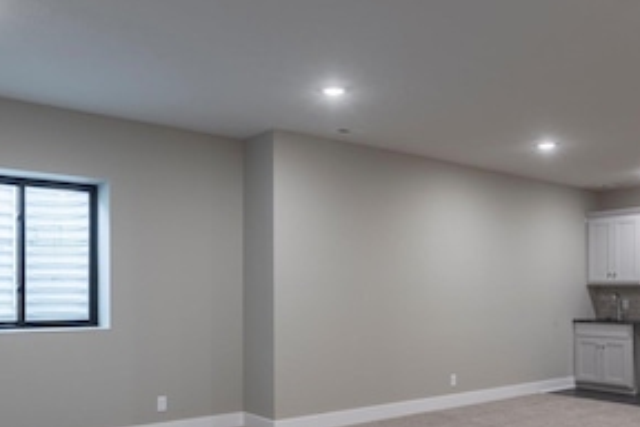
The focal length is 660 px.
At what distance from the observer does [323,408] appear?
5.80 meters

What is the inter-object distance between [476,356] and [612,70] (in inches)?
153

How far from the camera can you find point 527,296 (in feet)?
26.2

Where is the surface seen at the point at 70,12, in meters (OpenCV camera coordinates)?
(-1.27, -1.00, 3.48)

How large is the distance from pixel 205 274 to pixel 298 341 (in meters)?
1.02

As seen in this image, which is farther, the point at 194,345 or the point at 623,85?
the point at 194,345

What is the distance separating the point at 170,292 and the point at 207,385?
2.96 feet

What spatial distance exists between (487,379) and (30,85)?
5.49 meters

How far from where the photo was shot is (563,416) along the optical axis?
6.33m

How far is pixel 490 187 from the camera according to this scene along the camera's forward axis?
25.3 ft

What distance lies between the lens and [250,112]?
17.3ft

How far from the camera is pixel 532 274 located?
317 inches

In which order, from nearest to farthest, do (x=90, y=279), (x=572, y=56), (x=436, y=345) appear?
(x=572, y=56), (x=90, y=279), (x=436, y=345)

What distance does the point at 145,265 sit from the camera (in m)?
5.49

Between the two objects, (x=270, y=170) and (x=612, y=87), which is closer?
(x=612, y=87)

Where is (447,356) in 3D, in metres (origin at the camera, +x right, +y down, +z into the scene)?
(1.38, 1.56, 6.97)

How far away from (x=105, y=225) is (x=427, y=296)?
131 inches

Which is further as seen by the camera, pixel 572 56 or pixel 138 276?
pixel 138 276

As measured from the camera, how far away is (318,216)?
6.03 meters

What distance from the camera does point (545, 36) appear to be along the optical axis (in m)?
3.78

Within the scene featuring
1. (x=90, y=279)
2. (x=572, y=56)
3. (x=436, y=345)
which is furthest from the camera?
(x=436, y=345)

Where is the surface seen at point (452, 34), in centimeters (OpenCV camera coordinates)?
(72, -96, 377)

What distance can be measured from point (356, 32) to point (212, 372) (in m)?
3.32
